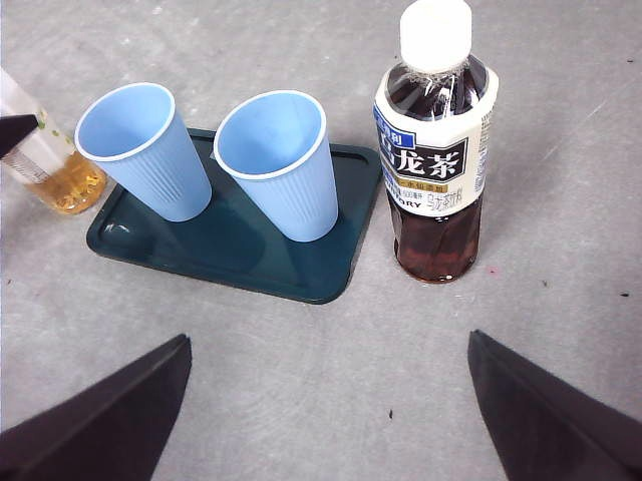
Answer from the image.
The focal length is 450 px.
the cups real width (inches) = 3
